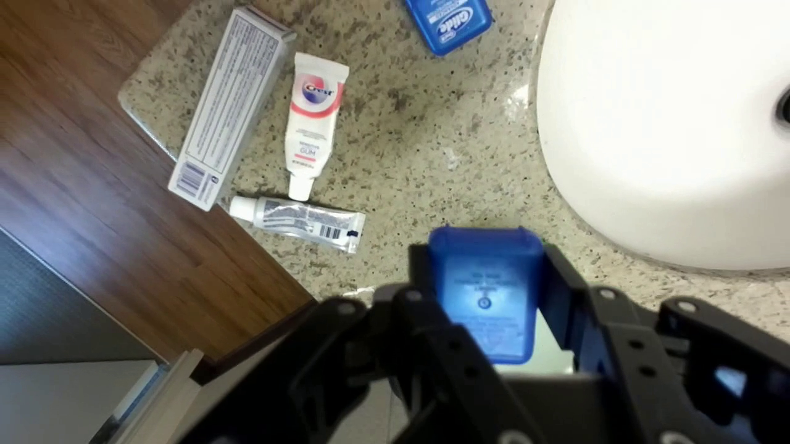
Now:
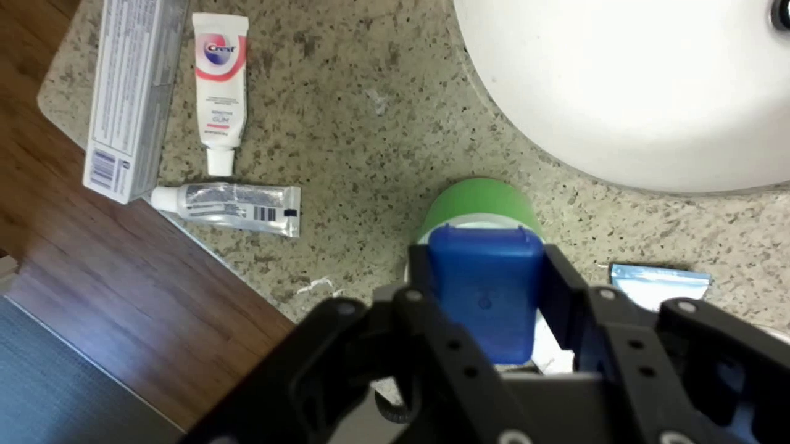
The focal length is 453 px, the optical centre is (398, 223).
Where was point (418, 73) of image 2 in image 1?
[493, 143]
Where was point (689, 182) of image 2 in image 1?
[683, 253]
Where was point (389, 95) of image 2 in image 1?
[463, 156]
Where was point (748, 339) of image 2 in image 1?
on the gripper
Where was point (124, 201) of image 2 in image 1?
[207, 208]
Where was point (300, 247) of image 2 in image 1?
[354, 261]
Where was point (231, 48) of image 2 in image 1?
[328, 91]
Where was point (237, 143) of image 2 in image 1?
[319, 174]
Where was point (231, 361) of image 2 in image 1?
[199, 283]
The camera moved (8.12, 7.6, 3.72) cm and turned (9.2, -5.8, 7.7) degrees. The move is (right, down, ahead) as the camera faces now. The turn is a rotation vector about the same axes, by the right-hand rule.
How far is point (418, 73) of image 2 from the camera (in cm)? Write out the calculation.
Match in image 1: (493, 143)
Lens distortion: small
Without the rotation = (493, 143) rotated by (-9.2, 5.8, -7.7) degrees = (533, 200)
Parallax in y = 200 − 73 = 127 px
Pixels from centre = 200 − 223 = -23 px
Depth = (focal length × move down − pixels from centre × move ahead) / parallax = (453 × 7.6 − (-23) × 3.72) / 127 = (3442.8 − (-85.56)) / 127 = 3528.36 / 127 = 27.8 cm
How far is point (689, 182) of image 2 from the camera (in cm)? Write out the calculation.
Match in image 1: (683, 253)
Lens distortion: small
Without the rotation = (683, 253) rotated by (-9.2, 5.8, -7.7) degrees = (764, 287)
Parallax in y = 287 − 182 = 105 px
Pixels from centre = 287 − 223 = 64 px
Depth = (focal length × move down − pixels from centre × move ahead) / parallax = (453 × 7.6 − 64 × 3.72) / 105 = (3442.8 − 238.08) / 105 = 3204.72 / 105 = 30.5 cm
